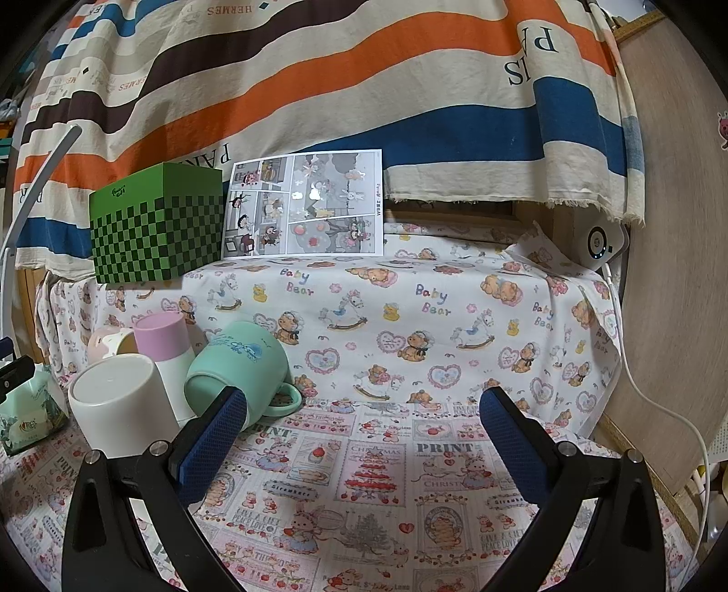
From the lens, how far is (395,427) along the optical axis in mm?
264

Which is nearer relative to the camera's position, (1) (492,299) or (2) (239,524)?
(2) (239,524)

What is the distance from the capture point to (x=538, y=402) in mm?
273

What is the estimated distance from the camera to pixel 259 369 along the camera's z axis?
24.4 centimetres

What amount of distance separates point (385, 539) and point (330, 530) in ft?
0.127

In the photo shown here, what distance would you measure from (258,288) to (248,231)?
13.4cm

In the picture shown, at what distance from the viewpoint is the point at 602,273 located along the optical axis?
259 millimetres

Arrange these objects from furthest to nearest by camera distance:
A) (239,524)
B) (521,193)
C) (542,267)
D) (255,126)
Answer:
(255,126) → (542,267) → (521,193) → (239,524)

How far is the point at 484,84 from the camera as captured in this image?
21.4 cm

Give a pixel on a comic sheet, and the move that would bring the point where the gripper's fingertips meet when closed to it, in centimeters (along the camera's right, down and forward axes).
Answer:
[305,205], offset (-8.1, -17.4, 22.8)

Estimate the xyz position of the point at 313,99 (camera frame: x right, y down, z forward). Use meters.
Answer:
(-0.073, -0.301, 0.320)

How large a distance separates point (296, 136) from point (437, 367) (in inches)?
14.51

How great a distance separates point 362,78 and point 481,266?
0.305m

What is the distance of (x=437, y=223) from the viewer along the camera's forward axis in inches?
14.45

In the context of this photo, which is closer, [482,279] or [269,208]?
[482,279]

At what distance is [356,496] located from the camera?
0.592 feet

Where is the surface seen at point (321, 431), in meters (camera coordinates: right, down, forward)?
(-0.043, 0.123, 0.256)

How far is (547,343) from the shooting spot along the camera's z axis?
261 mm
